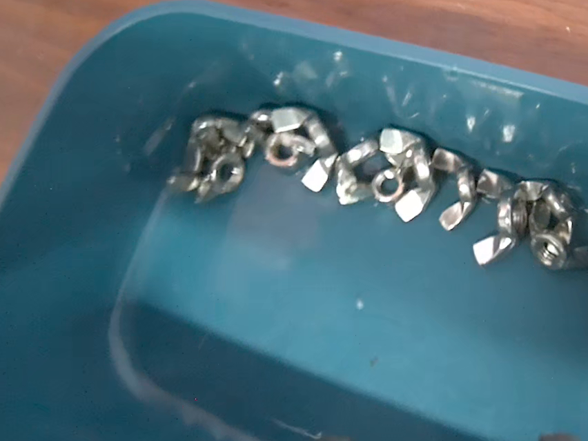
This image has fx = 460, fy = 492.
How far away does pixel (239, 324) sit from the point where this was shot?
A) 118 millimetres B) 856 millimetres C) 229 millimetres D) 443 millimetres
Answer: C
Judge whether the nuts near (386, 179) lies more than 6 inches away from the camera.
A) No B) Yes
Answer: B
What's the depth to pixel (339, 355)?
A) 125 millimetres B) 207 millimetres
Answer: B
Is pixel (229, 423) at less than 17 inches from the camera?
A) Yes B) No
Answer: A
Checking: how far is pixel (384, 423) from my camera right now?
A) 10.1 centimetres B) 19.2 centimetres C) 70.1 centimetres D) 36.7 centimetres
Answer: B
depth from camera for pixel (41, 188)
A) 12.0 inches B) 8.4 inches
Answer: B
